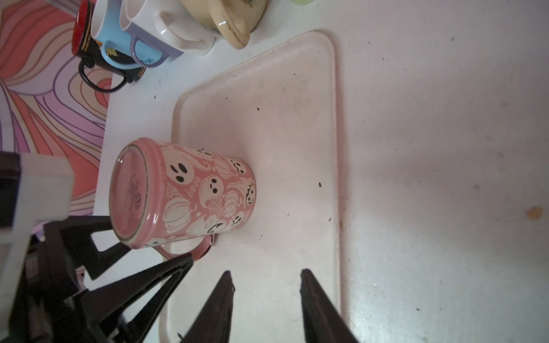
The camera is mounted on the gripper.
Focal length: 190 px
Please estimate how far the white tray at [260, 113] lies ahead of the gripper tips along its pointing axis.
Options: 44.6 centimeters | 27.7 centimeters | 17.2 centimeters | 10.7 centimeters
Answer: 17.2 centimeters
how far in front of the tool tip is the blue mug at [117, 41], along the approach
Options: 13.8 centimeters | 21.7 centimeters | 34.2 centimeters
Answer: 34.2 centimeters
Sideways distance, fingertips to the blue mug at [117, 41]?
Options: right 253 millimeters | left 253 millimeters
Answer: left 253 millimeters
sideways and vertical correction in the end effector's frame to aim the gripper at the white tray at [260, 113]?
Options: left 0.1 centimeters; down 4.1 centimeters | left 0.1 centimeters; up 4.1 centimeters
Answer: left 0.1 centimeters; up 4.1 centimeters
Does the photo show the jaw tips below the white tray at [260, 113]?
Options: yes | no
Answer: yes
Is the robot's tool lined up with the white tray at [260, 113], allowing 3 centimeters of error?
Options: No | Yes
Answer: No
